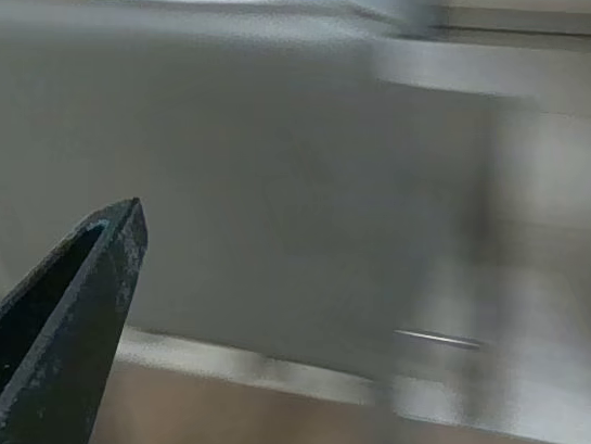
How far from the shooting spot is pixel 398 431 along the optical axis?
522 millimetres

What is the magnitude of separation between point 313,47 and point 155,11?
9.6 centimetres

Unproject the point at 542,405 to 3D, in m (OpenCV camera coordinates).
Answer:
(0.406, 0.300, 1.105)

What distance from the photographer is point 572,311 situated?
126.4cm

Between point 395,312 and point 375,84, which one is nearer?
point 375,84

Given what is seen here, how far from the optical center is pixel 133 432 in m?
1.17

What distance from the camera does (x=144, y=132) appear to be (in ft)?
1.46

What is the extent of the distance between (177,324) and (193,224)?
107mm

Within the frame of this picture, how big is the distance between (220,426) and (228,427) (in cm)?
1.4

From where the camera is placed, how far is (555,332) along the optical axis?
1.24 metres

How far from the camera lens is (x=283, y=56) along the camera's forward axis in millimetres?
373

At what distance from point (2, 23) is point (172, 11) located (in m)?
0.12

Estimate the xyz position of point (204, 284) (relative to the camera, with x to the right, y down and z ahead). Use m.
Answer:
(-0.063, 0.045, 0.507)

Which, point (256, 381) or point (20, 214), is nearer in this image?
point (20, 214)

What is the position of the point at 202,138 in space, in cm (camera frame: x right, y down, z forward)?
(-5.4, -4.9, 42.9)

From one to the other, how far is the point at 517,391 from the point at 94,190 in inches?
34.38

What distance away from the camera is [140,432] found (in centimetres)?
116.7

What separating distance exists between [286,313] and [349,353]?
52 millimetres

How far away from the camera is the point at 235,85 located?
15.62 inches

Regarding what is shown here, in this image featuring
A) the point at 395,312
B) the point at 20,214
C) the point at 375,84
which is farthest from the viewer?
the point at 20,214

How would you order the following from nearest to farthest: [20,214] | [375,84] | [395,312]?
[375,84] → [395,312] → [20,214]

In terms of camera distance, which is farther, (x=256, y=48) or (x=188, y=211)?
(x=188, y=211)

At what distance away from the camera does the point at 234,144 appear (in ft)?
1.38
